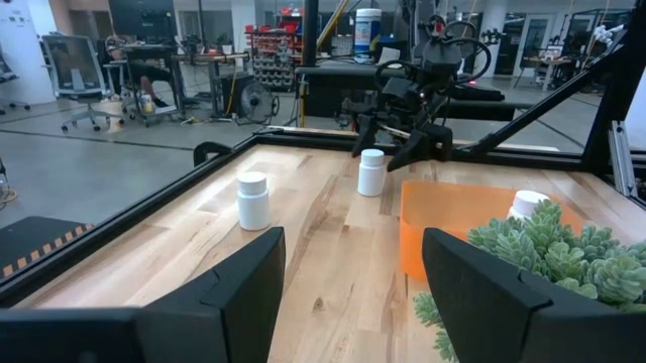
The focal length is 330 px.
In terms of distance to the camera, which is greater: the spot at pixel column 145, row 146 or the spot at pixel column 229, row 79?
spot at pixel column 229, row 79
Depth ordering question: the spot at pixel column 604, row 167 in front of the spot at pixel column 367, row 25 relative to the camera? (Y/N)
Y
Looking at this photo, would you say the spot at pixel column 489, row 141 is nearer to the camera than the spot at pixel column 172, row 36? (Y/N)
Y
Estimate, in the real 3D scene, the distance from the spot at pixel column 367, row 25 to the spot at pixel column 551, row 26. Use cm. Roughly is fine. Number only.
361
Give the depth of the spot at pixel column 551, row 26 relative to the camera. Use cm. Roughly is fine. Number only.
372
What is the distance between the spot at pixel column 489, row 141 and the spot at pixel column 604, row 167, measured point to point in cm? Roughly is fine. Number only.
22
